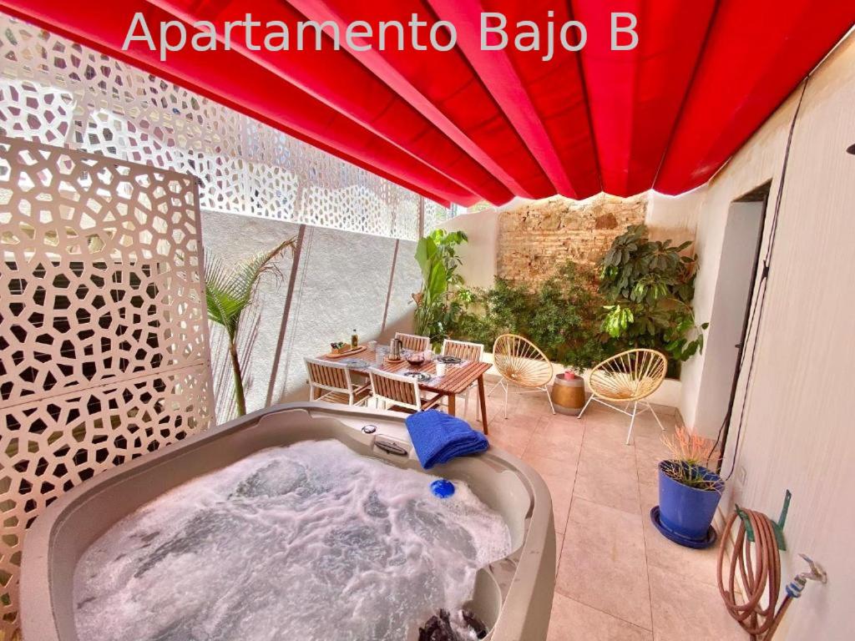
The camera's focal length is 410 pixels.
Compute the depth of the potted plant near (236, 300) in camera coordinates.
a: 143 centimeters
b: 40 centimeters
c: 269 centimeters
d: 76 centimeters
Answer: c
